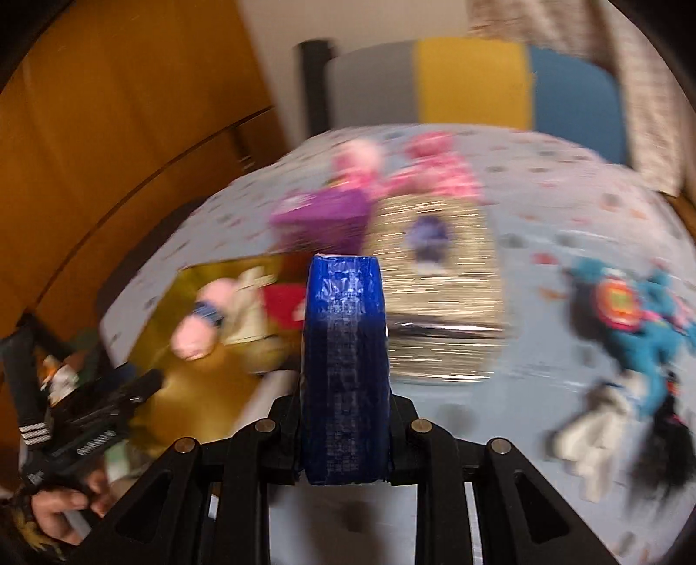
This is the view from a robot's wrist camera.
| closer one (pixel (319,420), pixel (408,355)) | Pixel (319,420). |
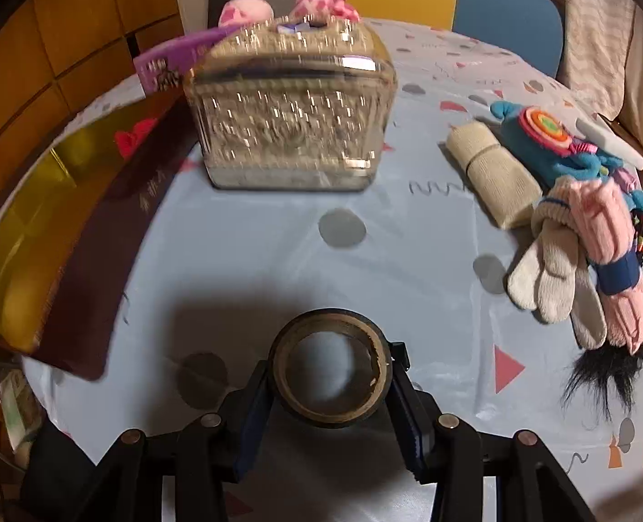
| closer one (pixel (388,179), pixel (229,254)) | Pixel (229,254). |
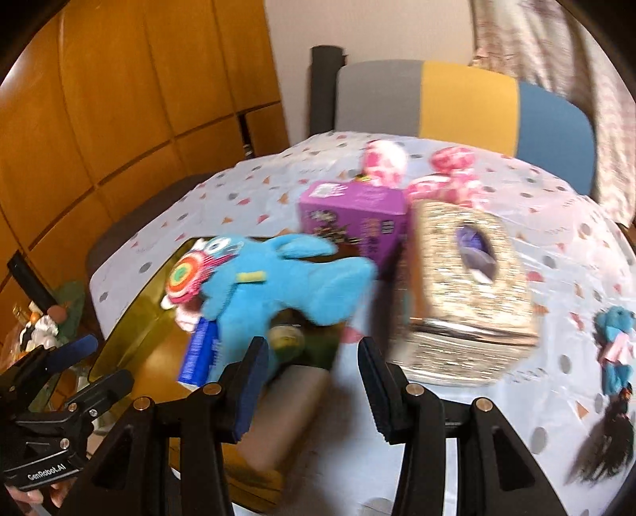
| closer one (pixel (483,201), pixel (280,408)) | Pixel (280,408). |
